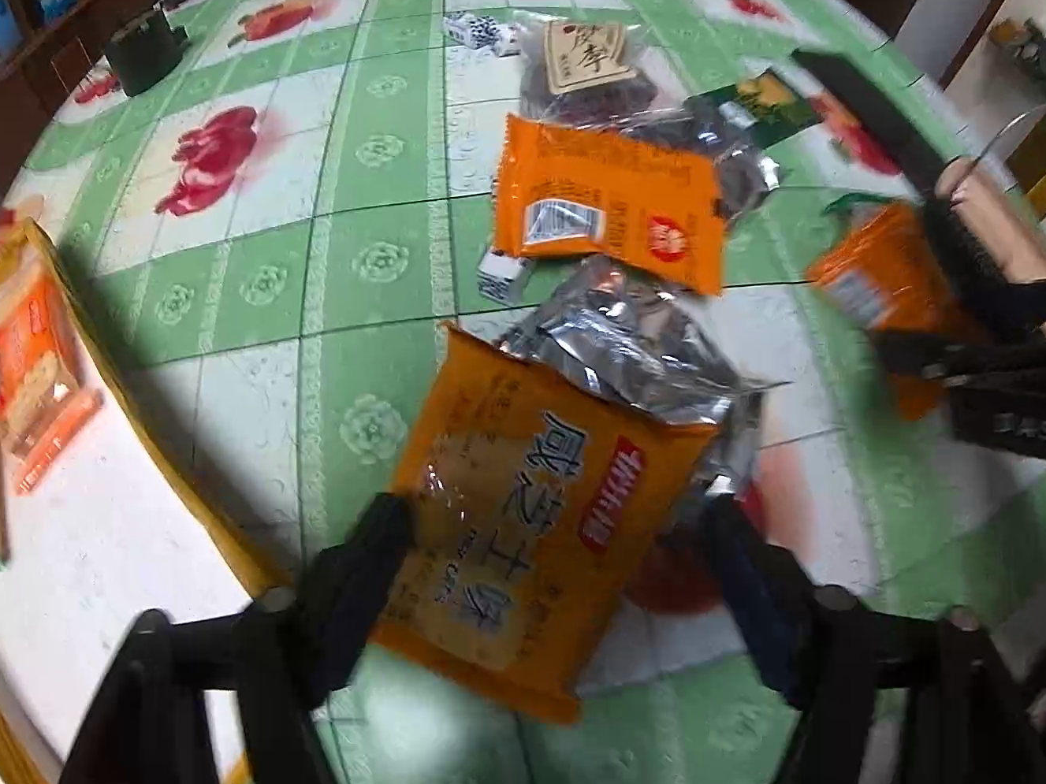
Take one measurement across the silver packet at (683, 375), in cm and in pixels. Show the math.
Real span ≈ 7.7 cm
Edges: (550, 295), (756, 419)
Apparent span = √((756 − 550)² + (419 − 295)²) = 240 px
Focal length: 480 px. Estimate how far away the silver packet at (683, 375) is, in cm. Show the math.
Depth = focal length × real span ÷ apparent span = 480 × 7.7 ÷ 240 = 15.4 cm
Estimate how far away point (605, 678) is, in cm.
12.6
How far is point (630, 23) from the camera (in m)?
0.275
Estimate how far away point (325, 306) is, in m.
0.166
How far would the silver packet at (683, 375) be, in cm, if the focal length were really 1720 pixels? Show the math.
Depth = focal length × real span ÷ apparent span = 1720 × 7.7 ÷ 240 = 55.2 cm
